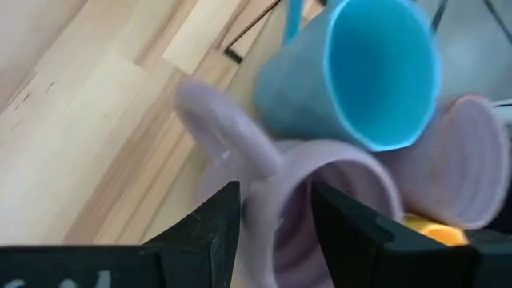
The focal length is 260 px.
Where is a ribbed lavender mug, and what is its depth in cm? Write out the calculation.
Location: (449, 170)
Opposite edges: (408, 209), (504, 126)
Size in pixels = sqrt((504 - 408)**2 + (209 - 126)**2) = 127 px
Actual size ~ 9.1 cm
Distance = focal length * actual size / size in pixels = 260 * 9.1 / 127 = 18.6 cm
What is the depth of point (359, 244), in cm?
6.7
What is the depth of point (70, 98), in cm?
28.1
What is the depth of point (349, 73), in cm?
17.9
